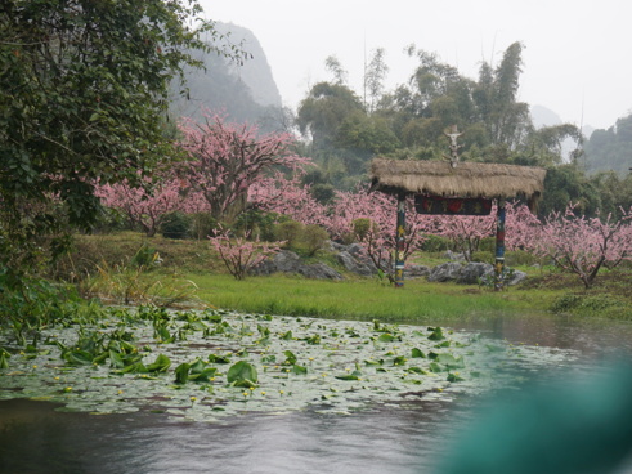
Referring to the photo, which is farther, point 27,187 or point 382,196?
point 382,196

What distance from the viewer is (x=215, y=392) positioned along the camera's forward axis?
5395 millimetres

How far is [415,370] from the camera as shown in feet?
22.2

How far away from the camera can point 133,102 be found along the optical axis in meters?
6.62

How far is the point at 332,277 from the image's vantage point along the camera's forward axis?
21363 mm

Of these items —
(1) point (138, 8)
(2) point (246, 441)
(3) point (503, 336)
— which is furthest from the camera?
(3) point (503, 336)

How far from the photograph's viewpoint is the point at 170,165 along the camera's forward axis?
25.8 ft

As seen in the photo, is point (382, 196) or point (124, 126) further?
point (382, 196)

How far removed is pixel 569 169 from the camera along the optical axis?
37.8 meters

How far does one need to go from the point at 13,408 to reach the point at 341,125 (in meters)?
51.9

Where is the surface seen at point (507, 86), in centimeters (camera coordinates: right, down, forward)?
(1532, -1199, 5791)

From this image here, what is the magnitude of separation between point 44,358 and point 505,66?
185 ft

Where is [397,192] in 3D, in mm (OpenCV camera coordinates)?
(2213, -1214, 19695)

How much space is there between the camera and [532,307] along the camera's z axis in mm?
15837

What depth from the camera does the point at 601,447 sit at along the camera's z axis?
15.8 feet

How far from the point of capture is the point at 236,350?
7.53 metres

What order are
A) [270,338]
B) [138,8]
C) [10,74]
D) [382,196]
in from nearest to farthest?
1. [10,74]
2. [138,8]
3. [270,338]
4. [382,196]

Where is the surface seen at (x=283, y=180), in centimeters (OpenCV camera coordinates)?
(-134, -232, 2971)

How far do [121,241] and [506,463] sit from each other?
17.8 m

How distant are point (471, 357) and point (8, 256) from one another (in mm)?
4959

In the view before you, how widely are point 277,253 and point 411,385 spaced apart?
15.9 metres

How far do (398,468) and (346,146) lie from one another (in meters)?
51.4

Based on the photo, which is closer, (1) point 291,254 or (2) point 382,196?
(1) point 291,254
